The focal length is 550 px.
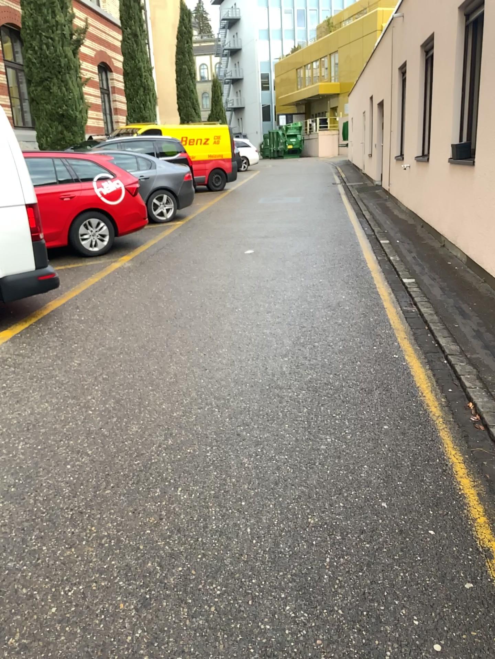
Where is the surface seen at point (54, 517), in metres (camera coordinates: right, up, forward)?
(-0.83, -0.84, 2.37)

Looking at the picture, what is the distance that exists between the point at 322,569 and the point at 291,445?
0.88 m

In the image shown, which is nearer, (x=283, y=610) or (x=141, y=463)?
(x=283, y=610)

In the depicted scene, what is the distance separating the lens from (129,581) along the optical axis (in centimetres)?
200

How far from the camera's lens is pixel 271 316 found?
4.78 metres

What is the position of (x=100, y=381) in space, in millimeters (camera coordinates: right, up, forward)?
(-980, -395, 3688)

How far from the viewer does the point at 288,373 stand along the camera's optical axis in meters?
3.74

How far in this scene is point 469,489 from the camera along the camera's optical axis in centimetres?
248

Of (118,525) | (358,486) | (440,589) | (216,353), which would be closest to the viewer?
(440,589)

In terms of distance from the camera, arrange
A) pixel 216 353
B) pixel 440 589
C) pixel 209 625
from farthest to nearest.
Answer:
1. pixel 216 353
2. pixel 440 589
3. pixel 209 625

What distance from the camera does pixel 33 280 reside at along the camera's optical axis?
482 cm

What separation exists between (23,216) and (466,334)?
3720 millimetres

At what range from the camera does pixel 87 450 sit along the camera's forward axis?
2.88 m

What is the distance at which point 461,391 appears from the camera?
3398 mm

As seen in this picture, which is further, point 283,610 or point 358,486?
point 358,486

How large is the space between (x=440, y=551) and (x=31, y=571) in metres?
1.57

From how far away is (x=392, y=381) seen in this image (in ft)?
11.8

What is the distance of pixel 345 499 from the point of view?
2.44m

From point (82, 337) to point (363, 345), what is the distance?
225cm

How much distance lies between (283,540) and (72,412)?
1655 mm

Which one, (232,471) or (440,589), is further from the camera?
(232,471)

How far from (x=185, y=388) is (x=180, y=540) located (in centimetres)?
141

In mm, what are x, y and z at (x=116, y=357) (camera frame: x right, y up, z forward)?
(-962, -263, 4047)
